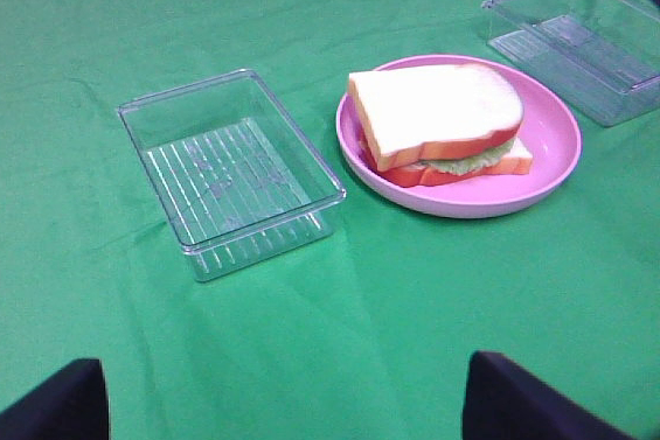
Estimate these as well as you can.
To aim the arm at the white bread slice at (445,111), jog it 14 cm to the right and 0 cm up.
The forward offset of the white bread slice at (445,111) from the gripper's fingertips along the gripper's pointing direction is 39 cm.
